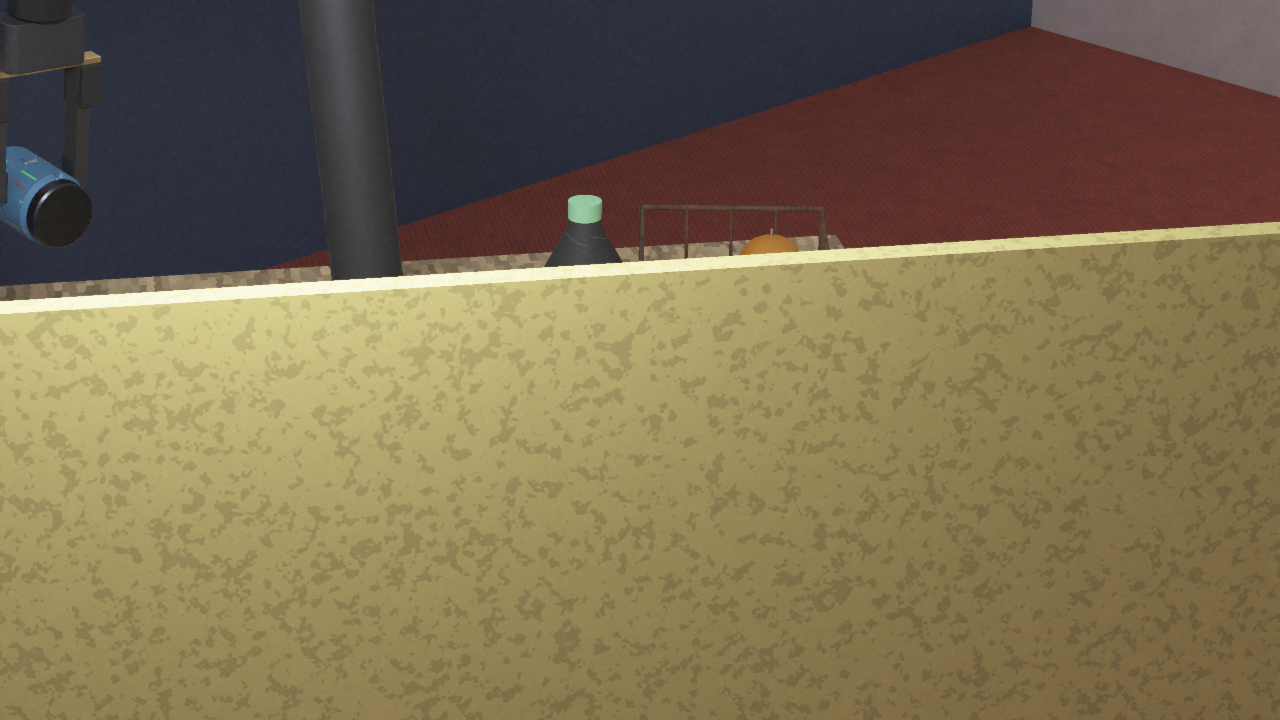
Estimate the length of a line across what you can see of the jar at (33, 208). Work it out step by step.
True size: about 6.9 cm
Edges: (19, 232), (58, 169)
Size in pixels = sqrt((58 - 19)^2 + (232 - 169)^2) = 74 px
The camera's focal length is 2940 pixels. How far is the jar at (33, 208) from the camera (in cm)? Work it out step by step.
Depth = focal length * true size / size in pixels = 2940 * 6.9 / 74 = 274.1 cm
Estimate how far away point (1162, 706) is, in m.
2.074
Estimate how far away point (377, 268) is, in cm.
241.5
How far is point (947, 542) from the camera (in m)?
1.987
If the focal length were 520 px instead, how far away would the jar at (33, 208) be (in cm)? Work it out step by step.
Depth = focal length * true size / size in pixels = 520 * 6.9 / 74 = 48.5 cm
